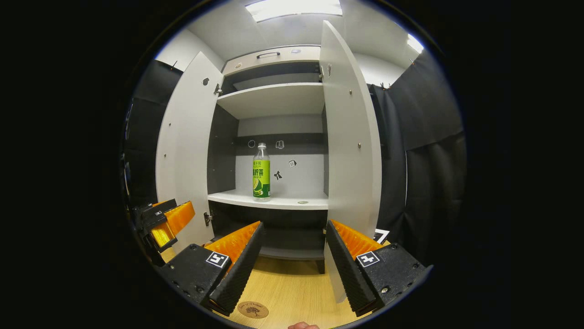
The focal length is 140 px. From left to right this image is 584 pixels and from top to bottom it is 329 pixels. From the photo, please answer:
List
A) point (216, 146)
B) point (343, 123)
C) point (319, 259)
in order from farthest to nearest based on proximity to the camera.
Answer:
point (216, 146) > point (319, 259) > point (343, 123)

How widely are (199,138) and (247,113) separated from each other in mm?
352

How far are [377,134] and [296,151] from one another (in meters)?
0.634

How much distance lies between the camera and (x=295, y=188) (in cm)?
78.3

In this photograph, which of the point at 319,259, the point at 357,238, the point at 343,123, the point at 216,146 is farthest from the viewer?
the point at 216,146

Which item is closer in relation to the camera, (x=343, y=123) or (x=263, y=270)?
(x=343, y=123)

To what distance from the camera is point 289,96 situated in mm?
514

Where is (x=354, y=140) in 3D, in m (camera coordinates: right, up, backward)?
(0.105, 0.068, -0.209)

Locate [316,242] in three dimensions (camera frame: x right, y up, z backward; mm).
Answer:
(100, -317, -503)

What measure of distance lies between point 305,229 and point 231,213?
0.432 metres

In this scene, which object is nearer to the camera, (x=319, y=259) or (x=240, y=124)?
(x=319, y=259)

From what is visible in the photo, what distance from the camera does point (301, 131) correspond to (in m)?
0.755

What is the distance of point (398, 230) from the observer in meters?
0.836

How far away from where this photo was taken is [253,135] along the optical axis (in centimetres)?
79.9

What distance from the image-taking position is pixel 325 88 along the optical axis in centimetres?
38.0

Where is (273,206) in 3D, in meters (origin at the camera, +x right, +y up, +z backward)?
(-0.065, -0.119, -0.454)

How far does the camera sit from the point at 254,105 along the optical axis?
1.943ft

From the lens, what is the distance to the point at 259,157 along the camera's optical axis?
1.695ft

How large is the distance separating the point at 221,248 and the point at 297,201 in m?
0.418

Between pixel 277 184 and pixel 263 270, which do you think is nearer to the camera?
pixel 263 270

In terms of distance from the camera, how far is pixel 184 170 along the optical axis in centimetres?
38.8

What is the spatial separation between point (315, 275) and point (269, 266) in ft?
0.629

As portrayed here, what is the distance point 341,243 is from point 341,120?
28.0cm
